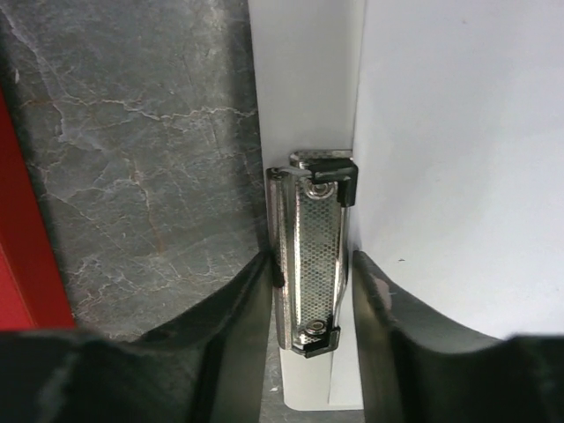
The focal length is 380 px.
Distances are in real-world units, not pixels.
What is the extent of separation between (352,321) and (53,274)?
126 millimetres

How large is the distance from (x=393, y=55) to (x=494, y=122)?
4.0 centimetres

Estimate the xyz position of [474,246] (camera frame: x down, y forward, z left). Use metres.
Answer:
(0.014, 0.142, -0.075)

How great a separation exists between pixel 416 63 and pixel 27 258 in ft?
0.468

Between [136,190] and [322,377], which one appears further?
[322,377]

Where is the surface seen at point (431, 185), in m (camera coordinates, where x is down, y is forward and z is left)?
(-0.009, 0.128, -0.052)

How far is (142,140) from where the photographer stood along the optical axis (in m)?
0.125

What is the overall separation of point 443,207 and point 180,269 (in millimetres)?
105

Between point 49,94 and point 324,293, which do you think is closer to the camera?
point 49,94

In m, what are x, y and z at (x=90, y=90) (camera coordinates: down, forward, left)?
(-0.036, 0.117, 0.056)

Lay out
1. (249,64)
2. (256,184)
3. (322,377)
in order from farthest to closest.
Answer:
(322,377) → (256,184) → (249,64)

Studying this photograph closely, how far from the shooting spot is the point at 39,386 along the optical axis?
32 millimetres

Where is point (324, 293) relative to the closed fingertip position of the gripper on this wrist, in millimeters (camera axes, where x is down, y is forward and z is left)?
(14, 4, -6)

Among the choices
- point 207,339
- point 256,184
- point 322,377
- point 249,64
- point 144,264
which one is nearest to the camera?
point 207,339

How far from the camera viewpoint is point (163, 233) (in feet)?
0.484

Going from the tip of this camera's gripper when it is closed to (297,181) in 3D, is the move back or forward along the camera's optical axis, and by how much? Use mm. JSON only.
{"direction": "back", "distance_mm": 25}

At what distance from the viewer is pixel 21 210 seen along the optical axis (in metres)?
0.132

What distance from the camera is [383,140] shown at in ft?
0.392

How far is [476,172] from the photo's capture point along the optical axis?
0.406 ft

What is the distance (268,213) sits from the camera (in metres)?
0.137

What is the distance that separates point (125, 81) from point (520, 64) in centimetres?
11.5

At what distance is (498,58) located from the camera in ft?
0.338

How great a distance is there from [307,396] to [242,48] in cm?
18.1

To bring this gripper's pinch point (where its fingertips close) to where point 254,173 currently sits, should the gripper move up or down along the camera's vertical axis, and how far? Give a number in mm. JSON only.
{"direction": "up", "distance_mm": 32}

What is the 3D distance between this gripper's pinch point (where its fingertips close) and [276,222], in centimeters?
2.5

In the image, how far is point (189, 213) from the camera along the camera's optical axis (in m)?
0.141
